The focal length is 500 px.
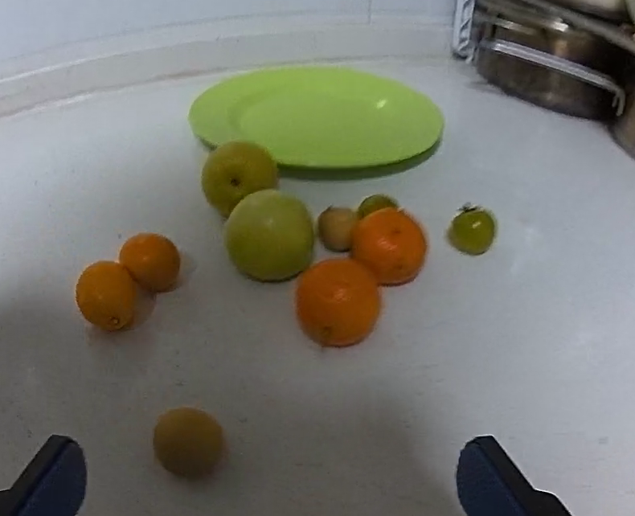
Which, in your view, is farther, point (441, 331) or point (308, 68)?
point (308, 68)

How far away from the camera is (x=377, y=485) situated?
0.18 metres

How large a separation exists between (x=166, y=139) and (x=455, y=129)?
0.27 m

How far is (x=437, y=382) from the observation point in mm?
227

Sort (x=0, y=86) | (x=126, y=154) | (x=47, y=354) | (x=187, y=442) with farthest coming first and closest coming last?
(x=0, y=86), (x=126, y=154), (x=47, y=354), (x=187, y=442)

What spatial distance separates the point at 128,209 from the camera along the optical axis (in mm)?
330

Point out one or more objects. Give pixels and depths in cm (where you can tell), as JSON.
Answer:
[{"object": "green plate", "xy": [317, 126], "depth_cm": 42.9}, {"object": "pot rack", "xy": [599, 42]}, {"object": "small brownish fruit", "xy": [189, 441], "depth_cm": 17.4}]

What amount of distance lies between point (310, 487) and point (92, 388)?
11.4cm

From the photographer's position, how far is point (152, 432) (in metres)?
0.20

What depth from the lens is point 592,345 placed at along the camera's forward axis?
24.9 cm

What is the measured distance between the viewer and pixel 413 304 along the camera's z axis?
0.27 meters

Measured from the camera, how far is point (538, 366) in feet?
0.78

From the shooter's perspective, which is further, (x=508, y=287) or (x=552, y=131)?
(x=552, y=131)

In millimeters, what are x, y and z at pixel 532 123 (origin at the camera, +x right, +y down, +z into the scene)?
(235, -148, 491)

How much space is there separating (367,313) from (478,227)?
4.38 inches

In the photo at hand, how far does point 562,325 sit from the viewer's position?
0.854ft

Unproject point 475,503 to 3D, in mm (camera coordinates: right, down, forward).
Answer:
(36, 53, 96)

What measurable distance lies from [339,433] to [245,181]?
164mm
